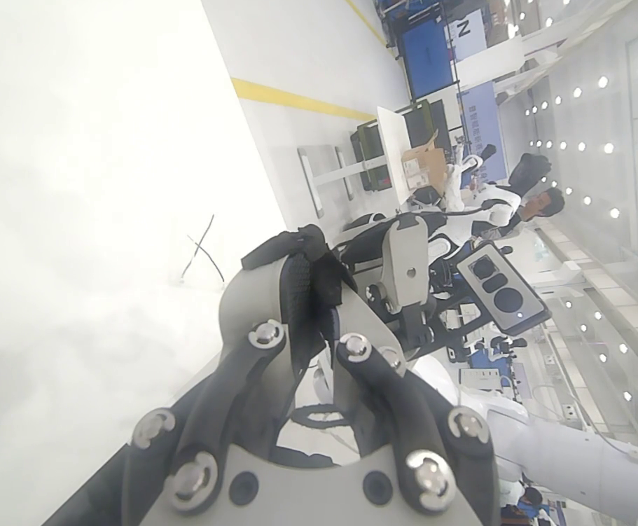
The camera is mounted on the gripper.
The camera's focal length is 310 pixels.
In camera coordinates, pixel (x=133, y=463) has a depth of 7 cm.
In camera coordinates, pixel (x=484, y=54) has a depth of 547 cm.
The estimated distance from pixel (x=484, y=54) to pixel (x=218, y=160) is 676 cm.
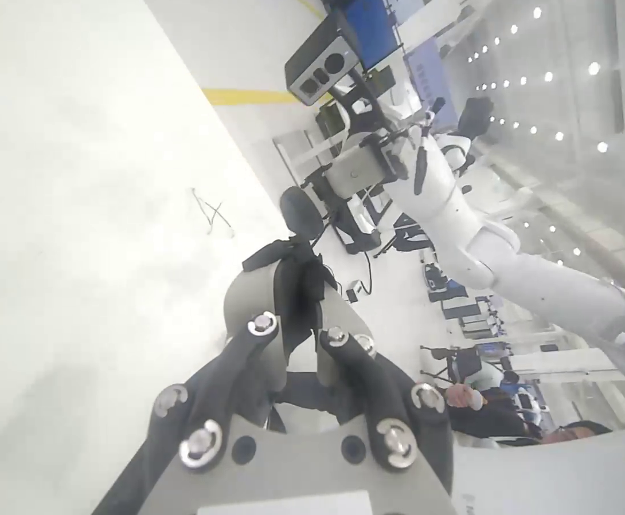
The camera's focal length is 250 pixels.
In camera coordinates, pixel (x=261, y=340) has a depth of 9 cm.
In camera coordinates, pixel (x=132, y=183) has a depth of 37 cm.
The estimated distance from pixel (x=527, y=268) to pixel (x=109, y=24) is 78 cm.
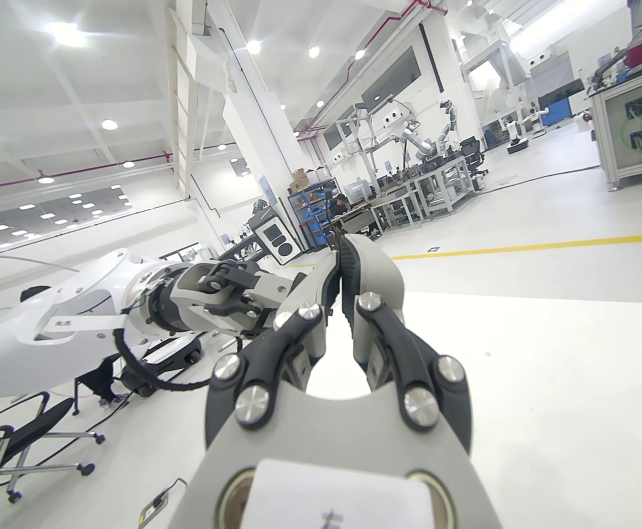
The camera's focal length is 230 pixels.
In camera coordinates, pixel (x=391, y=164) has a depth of 579 cm.
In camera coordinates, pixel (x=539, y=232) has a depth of 209 cm.
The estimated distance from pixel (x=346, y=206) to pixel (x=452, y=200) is 198 cm.
